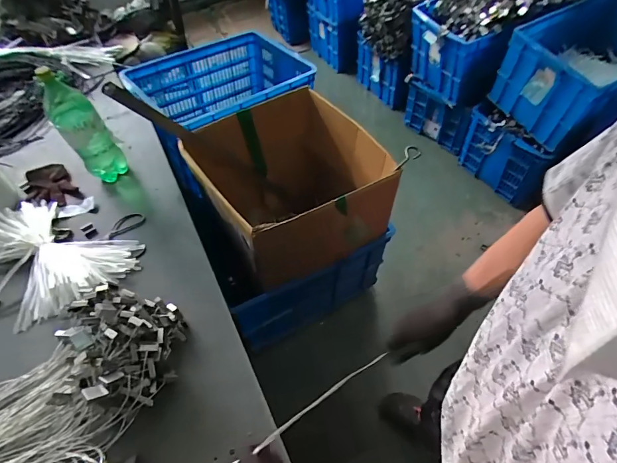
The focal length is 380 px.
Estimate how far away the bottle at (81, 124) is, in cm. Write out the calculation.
Opposite edges: (37, 68), (119, 176)
True span ~ 35.4 cm
Span in pixels = sqrt((119 - 37)**2 + (176 - 68)**2) = 136 px
Distance = focal length * true span / span in pixels = 380 * 35.4 / 136 = 98.9 cm
